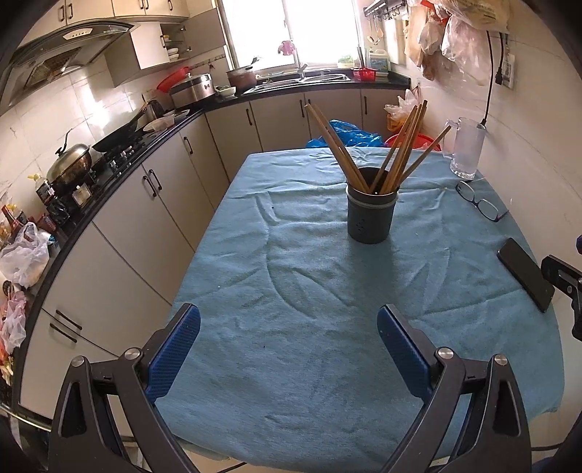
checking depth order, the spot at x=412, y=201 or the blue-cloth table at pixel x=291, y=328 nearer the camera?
blue-cloth table at pixel x=291, y=328
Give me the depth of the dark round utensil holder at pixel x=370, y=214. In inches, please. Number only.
12.1
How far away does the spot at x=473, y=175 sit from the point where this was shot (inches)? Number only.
16.9
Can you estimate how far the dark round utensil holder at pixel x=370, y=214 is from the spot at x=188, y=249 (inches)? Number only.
47.5
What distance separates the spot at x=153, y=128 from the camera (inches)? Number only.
44.5
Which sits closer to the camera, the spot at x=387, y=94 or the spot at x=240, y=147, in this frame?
spot at x=387, y=94
